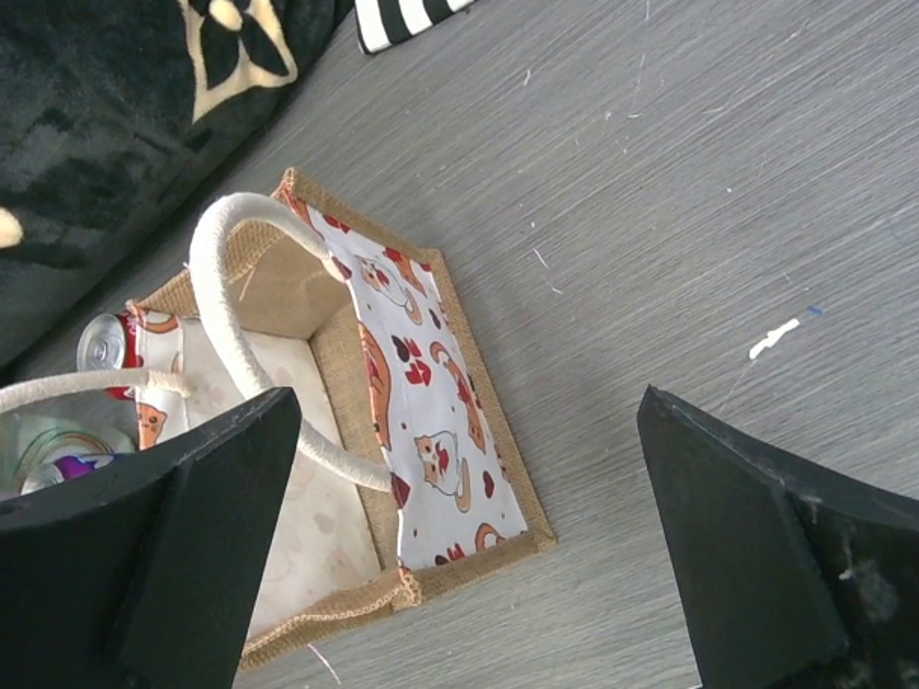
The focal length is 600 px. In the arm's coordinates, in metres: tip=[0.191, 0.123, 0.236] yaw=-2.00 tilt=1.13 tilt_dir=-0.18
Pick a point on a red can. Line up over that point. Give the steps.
Red can: pixel (106, 348)
Going straight down, the gripper lands at: (653, 431)
Offset right in the picture ~ -0.347 m
Offset up in the picture ~ 0.059 m
Picture right, in the arm's axes = (cos(yaw), sin(yaw)) = (cos(-2.00), sin(-2.00)) = (-0.416, -0.909)
Picture up, in the arm's axes = (-sin(yaw), cos(yaw)) = (0.909, -0.416)
Move = offset right * picture right + offset up * picture up = -0.347 * (-0.416, -0.909) + 0.059 * (0.909, -0.416) = (0.198, 0.291) m
Goal = tip + move = (0.191, 0.123) + (0.198, 0.291) = (0.389, 0.414) m
Length of the move = sqrt(0.198**2 + 0.291**2) = 0.352 m
Lined up before moving (within 0.02 m)? 0.352 >= 0.02, so no
